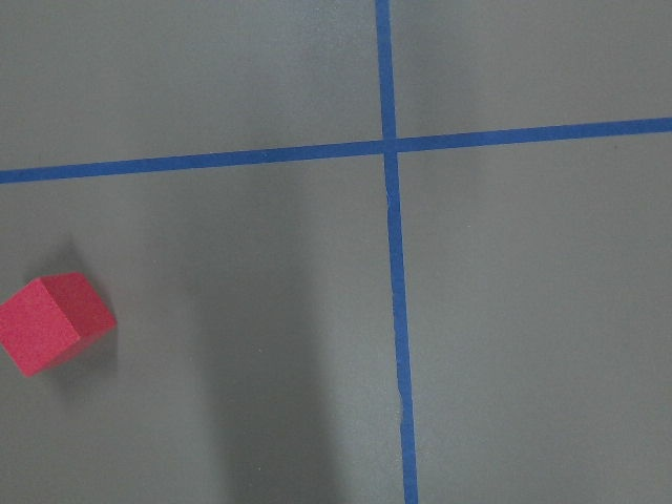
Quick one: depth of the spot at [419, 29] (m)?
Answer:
0.352 m
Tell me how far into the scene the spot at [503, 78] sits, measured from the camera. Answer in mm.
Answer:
350 mm
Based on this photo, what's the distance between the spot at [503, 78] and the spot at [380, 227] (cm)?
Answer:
13.9 cm
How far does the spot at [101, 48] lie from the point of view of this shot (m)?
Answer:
0.367 m
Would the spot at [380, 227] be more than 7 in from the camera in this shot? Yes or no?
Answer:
yes
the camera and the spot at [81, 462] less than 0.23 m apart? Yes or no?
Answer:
no
